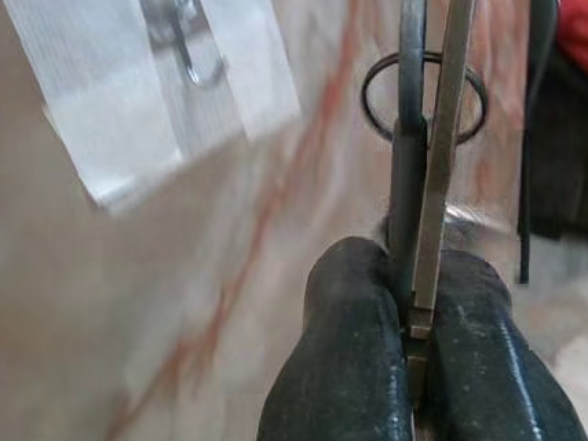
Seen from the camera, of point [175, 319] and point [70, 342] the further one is point [175, 319].
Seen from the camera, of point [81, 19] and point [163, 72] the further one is point [163, 72].
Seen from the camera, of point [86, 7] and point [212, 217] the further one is point [212, 217].
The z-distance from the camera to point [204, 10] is 18 centimeters.
